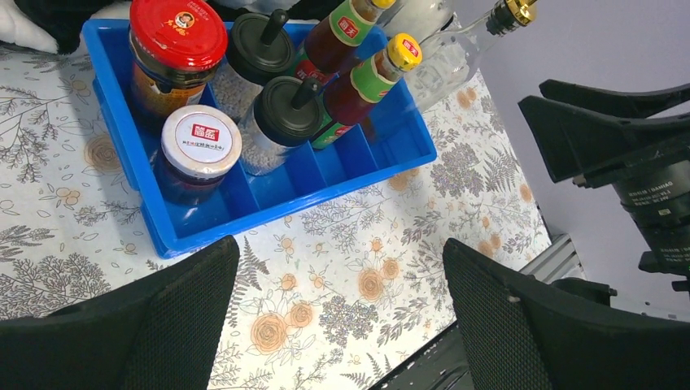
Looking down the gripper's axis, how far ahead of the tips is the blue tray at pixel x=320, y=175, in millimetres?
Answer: The blue tray at pixel x=320, y=175: 185 mm.
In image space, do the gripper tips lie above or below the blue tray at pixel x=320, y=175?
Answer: In the photo, the gripper tips are below the blue tray at pixel x=320, y=175.
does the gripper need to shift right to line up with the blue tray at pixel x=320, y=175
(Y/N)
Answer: N.
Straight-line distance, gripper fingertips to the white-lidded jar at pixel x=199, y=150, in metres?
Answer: approx 0.180 m
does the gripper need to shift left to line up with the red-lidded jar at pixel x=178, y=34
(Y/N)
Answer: Y.
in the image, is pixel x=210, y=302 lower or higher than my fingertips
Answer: In the image, pixel x=210, y=302 appears lower than the fingertips.
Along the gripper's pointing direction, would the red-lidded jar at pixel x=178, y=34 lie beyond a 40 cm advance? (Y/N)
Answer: N.
